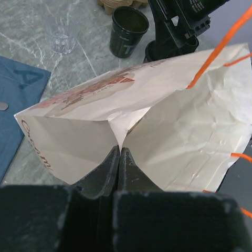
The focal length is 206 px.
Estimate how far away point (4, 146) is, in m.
0.365
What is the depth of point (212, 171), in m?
0.253
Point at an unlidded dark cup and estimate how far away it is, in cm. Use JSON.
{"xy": [130, 32], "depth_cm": 45.6}
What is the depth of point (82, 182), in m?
0.083
